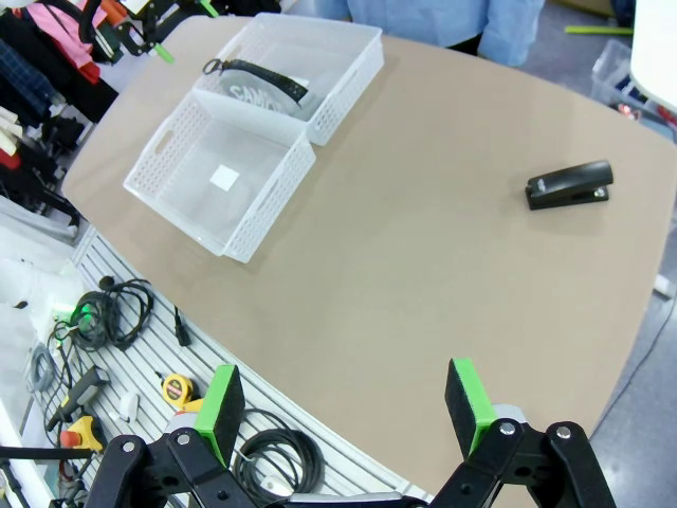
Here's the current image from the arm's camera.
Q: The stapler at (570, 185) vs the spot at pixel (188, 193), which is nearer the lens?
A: The stapler at (570, 185).
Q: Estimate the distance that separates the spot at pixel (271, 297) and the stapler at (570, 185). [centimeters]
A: 41.8 cm.
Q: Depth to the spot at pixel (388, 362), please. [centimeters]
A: 45.2 cm.
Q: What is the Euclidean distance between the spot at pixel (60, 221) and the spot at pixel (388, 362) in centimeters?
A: 264.6 cm.
